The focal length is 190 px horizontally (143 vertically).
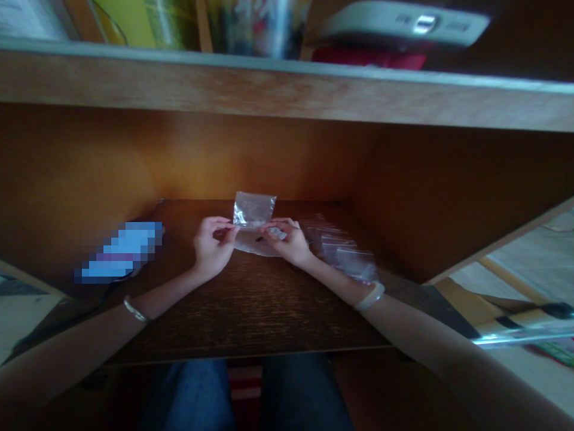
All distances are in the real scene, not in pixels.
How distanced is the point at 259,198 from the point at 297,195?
10.59 inches

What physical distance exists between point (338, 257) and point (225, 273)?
0.219 meters

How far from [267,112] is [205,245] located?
0.258 metres

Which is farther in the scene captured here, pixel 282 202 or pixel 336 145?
pixel 282 202

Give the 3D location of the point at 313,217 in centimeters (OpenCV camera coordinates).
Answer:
(7.0, 0.7, 52.4)

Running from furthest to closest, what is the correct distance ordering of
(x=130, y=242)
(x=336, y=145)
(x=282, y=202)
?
(x=282, y=202) > (x=336, y=145) > (x=130, y=242)

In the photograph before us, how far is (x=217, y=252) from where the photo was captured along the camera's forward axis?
29.2 cm

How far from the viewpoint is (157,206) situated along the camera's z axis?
19.79 inches

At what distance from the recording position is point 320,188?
576 millimetres

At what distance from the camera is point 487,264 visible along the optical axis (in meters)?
0.451

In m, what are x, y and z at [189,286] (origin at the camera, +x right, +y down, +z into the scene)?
(-0.142, 0.137, 0.262)

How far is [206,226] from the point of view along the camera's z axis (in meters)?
0.306

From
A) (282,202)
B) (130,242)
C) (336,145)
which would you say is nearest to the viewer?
(130,242)

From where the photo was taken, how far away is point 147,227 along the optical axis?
35.2cm

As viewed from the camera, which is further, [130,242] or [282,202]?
[282,202]

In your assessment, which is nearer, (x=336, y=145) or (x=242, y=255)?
(x=242, y=255)

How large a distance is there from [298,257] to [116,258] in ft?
0.998

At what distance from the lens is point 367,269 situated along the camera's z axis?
0.371 meters

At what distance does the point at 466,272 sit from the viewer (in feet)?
1.776

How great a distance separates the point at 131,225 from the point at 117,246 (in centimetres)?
5.6

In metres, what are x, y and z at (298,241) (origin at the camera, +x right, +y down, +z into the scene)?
(0.018, 0.061, 0.334)

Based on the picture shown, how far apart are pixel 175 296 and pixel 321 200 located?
1.625 feet

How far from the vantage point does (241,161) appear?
0.488m
